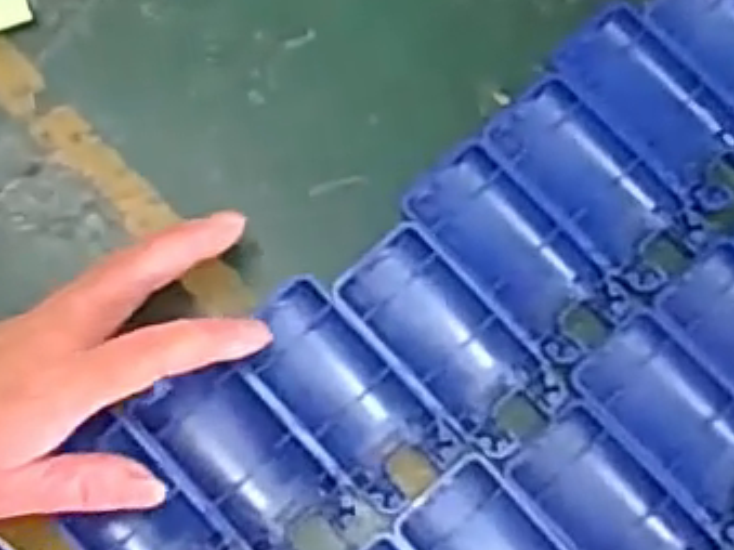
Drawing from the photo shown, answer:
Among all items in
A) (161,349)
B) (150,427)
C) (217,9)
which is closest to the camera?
(161,349)

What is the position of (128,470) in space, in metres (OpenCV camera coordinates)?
(-0.085, 0.069, 0.429)

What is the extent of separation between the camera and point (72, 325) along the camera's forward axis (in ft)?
1.415

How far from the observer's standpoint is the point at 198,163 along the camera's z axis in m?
0.503

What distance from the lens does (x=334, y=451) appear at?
1.552 feet

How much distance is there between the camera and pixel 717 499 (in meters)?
0.473

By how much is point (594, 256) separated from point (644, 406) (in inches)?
2.46

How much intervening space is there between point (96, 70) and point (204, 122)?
5.3 centimetres

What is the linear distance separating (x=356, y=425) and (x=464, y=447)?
4.3 cm

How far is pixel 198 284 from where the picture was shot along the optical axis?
494mm

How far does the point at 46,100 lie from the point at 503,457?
0.242 metres

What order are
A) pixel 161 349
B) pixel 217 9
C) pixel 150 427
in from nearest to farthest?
pixel 161 349 < pixel 150 427 < pixel 217 9

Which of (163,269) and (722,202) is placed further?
(722,202)

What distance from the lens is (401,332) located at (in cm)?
48.2

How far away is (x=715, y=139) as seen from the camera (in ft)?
1.671

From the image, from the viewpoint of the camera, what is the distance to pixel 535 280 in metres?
0.493

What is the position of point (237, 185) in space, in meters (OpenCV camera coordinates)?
(-0.055, -0.038, 0.503)

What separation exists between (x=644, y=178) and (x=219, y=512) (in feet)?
0.716

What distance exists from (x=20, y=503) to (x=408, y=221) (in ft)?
0.604

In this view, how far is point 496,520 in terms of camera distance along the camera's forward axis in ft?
1.540

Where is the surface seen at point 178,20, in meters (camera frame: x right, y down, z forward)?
(-0.082, -0.110, 0.517)

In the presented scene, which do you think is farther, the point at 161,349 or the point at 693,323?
the point at 693,323

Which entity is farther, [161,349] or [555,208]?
[555,208]
